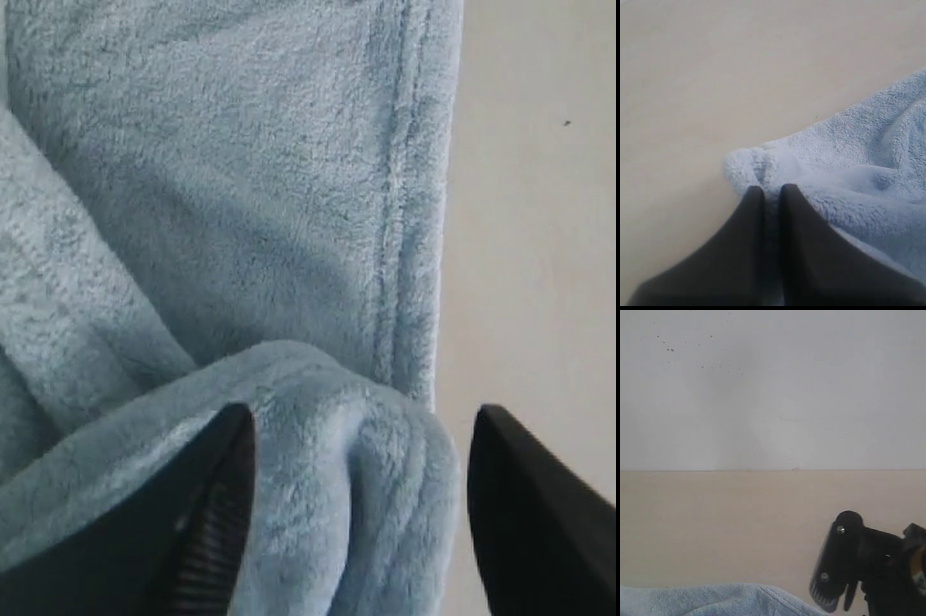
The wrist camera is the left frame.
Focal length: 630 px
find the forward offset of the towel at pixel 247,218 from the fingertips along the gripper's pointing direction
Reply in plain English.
For the fingertips to be even with the towel at pixel 247,218, the arm must advance 12.1 centimeters.
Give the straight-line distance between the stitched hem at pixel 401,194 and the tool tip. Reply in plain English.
The gap from the gripper tips to the stitched hem at pixel 401,194 is around 14.4 centimeters.
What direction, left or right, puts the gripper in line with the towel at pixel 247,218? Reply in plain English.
To bring the tool in line with the towel at pixel 247,218, nudge it left.
